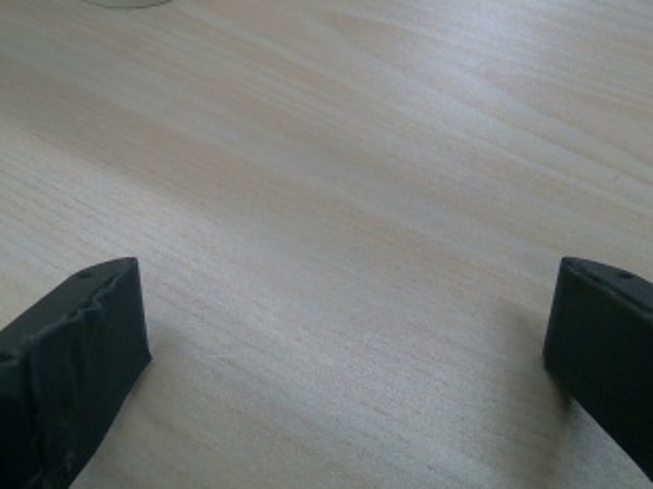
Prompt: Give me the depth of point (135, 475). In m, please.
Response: 0.091 m

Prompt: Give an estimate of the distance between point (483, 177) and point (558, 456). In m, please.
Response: 0.070 m

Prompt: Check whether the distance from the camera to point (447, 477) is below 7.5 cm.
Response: No

